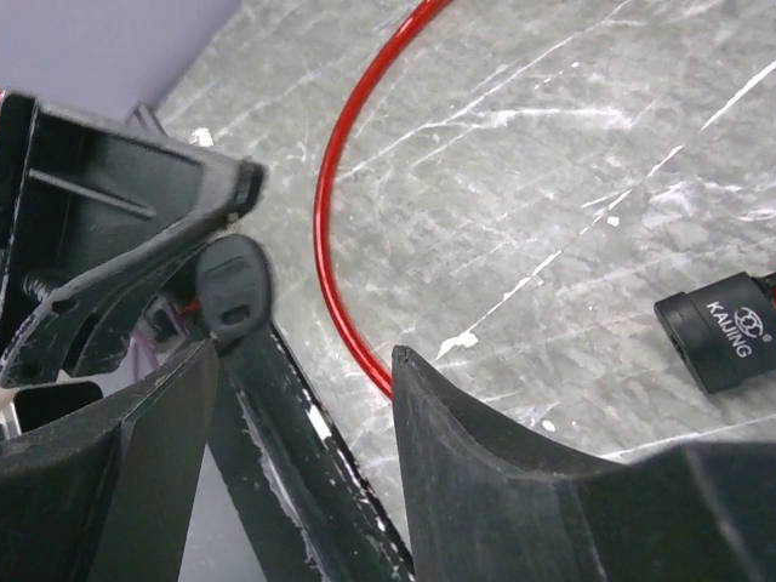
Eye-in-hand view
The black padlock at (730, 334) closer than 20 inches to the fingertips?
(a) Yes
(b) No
(a)
